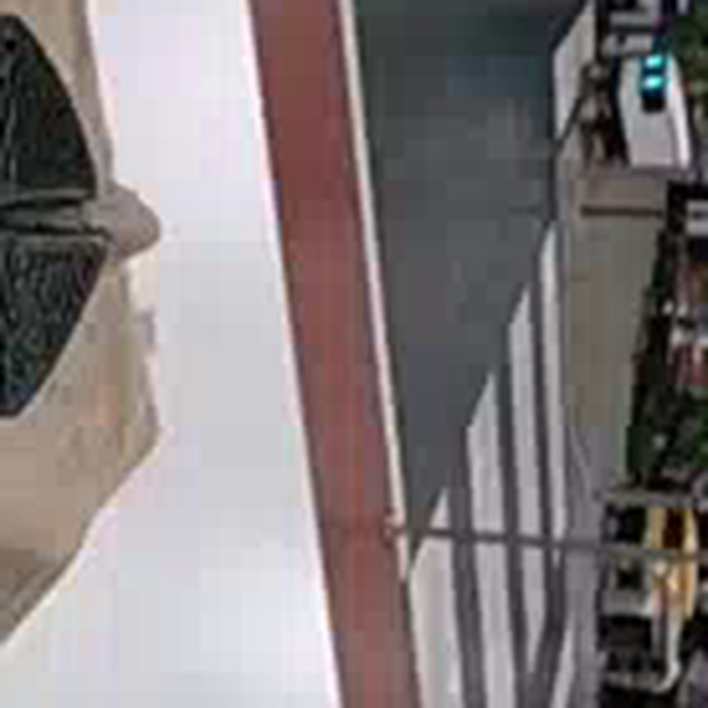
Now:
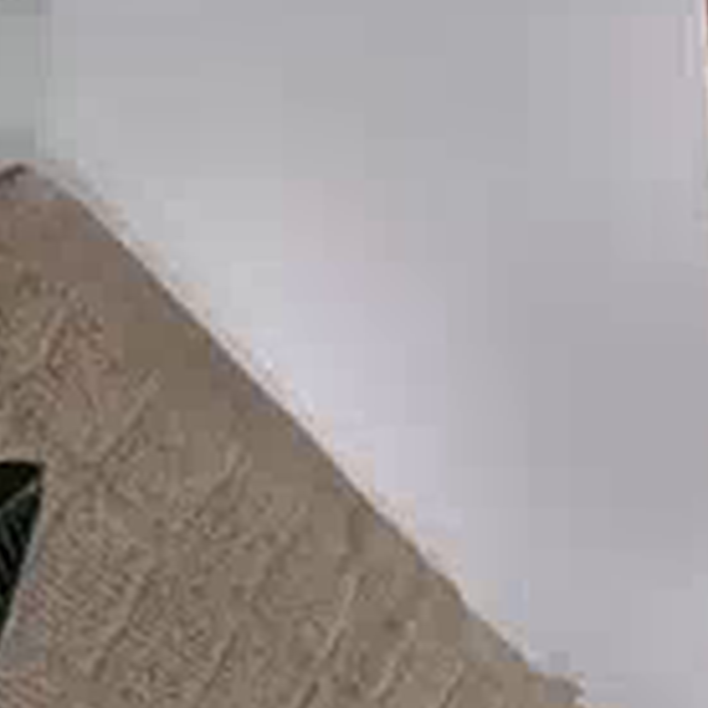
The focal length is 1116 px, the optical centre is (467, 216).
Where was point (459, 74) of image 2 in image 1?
out of view
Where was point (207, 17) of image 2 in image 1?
out of view
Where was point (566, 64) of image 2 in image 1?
out of view
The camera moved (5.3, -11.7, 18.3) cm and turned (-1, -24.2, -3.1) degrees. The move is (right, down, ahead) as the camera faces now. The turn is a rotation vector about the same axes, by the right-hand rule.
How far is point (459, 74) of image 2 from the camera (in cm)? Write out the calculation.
Same point in image 1: out of view, so can't triangulate
Depth by eye ≈ 30.8 cm
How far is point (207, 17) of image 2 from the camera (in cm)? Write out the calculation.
Same point in image 1: out of view, so can't triangulate
Depth by eye ≈ 24.0 cm
